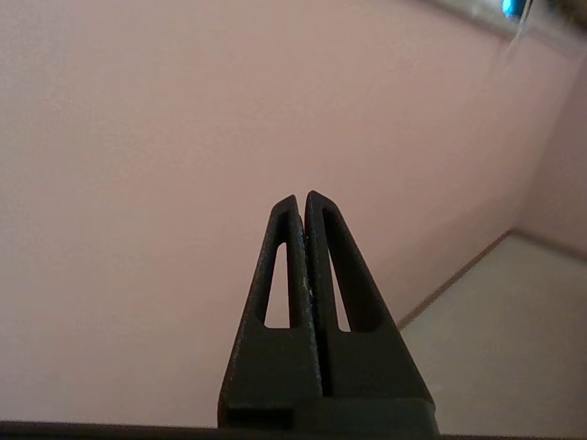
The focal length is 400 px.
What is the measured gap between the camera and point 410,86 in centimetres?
82.5

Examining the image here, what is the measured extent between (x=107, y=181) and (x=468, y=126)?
1075mm

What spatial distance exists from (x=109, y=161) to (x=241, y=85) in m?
0.19

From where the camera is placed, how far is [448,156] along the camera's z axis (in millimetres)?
1149

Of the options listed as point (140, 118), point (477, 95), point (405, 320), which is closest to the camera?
point (140, 118)

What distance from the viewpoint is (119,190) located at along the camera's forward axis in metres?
0.41

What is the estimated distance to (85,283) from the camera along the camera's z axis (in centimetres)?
42.3

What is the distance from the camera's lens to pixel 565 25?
159.1 cm

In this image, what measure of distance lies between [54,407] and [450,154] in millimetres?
1094

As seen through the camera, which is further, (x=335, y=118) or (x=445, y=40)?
(x=445, y=40)

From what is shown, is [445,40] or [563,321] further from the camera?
[563,321]

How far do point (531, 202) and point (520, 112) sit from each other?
1.11 metres

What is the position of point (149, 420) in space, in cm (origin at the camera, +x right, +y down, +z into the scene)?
(-22.0, 30.6, 58.4)

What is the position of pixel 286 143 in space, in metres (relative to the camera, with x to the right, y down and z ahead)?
(-0.011, -0.113, 0.592)

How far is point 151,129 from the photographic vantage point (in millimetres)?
416

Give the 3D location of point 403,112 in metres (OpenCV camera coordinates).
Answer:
(0.226, -0.224, 0.838)

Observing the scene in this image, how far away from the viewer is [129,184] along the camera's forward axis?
41.9 centimetres

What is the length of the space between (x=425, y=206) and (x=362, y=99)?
0.54 meters

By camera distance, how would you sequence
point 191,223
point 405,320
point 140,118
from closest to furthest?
1. point 140,118
2. point 191,223
3. point 405,320

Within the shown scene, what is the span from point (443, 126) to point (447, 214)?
1.295ft

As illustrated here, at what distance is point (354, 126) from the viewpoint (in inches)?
28.36

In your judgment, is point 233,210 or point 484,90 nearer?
point 233,210

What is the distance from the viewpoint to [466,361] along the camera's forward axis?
1.36m
